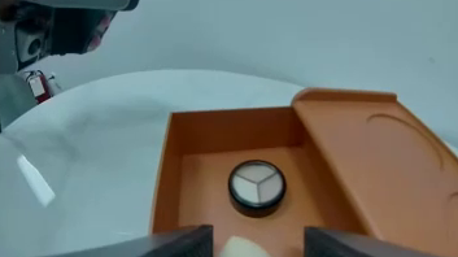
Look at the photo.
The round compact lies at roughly 160mm from the camera.
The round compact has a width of 46mm.
